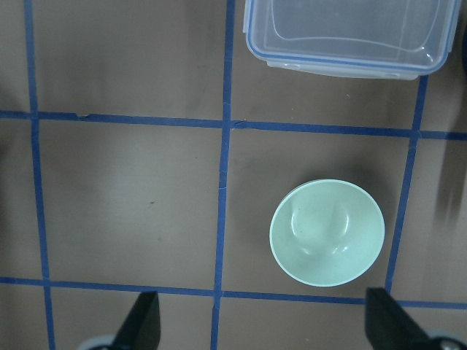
- Looking at the green bowl at pixel [326, 232], how wide is it? Give it in inches. Tell me briefly.
- 5.2 inches, roughly.
